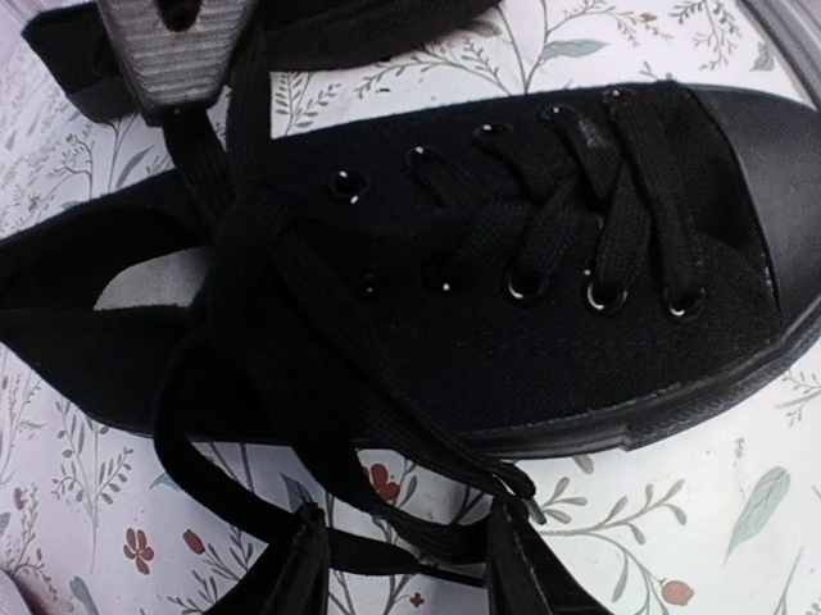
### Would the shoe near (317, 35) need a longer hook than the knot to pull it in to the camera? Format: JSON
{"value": "yes"}

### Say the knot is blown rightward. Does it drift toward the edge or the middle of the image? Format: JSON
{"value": "the middle"}

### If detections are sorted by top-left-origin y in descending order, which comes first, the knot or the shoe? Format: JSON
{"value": "the knot"}

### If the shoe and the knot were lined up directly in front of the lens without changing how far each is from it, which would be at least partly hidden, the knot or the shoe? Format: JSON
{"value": "the shoe"}

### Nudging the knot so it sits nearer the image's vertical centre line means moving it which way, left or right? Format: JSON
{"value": "right"}

